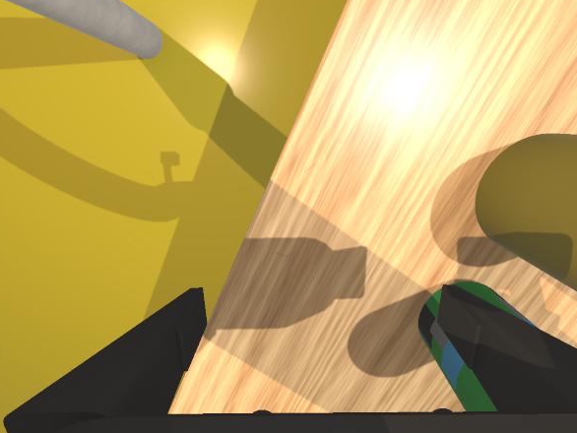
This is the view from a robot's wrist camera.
Operator: Find the depth of the surface at x=439, y=226.
Robot: approximately 18.2 centimetres
Operator: Which of the surface at x=254, y=275 and the surface at x=341, y=84 is at the front, depth-wise?
Robot: the surface at x=341, y=84
Operator: How far is the surface at x=493, y=91 away from the surface at x=546, y=266?
Robot: approximately 9.0 centimetres
Operator: am i right that the surface at x=546, y=266 is further from camera than the surface at x=493, y=91
(yes/no)
Robot: no
Operator: What's the depth to the surface at x=408, y=144?
Robot: approximately 16.8 centimetres
Operator: How far back from the lens is the surface at x=227, y=287?
Robot: approximately 19.5 centimetres
Operator: How far would I have to move to get from the surface at x=227, y=287 to the surface at x=408, y=144 in a straight line?
Robot: approximately 13.5 centimetres
